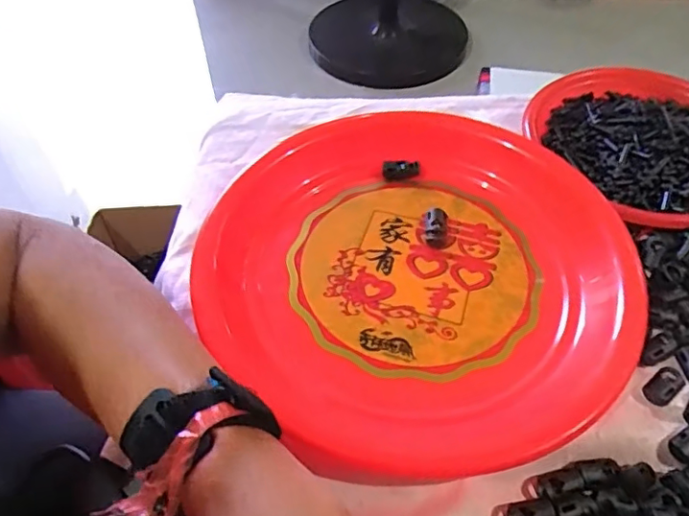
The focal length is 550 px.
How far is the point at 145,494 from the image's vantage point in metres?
0.21

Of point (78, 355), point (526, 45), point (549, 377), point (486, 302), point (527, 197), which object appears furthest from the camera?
point (526, 45)

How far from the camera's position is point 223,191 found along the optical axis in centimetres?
38.8

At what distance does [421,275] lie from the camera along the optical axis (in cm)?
34.9

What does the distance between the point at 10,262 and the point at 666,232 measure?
372 millimetres

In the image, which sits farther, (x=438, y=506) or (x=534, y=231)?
(x=534, y=231)

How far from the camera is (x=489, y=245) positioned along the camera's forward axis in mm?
364

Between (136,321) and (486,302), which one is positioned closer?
(136,321)

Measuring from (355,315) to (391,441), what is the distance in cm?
7.9

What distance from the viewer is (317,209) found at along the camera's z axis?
1.265 ft

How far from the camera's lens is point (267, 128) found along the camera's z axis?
17.34 inches

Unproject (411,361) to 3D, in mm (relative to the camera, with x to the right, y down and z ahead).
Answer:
(38, 59, 314)

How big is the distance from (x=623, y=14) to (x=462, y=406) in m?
1.64

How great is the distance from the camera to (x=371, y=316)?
33.0cm

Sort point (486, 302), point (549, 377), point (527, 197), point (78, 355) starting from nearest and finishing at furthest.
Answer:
1. point (78, 355)
2. point (549, 377)
3. point (486, 302)
4. point (527, 197)

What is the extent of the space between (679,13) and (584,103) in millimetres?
1462

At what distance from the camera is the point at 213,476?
0.20m

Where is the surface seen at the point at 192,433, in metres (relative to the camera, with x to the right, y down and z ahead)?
(-0.055, 0.064, 0.201)

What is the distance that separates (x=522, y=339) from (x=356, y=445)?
116 millimetres

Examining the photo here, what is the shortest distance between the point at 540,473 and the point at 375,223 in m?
0.18

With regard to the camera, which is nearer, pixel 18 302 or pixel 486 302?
pixel 18 302

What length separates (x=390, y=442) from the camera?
28.4 centimetres

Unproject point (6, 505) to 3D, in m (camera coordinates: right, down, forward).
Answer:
(-0.188, 0.138, 0.307)
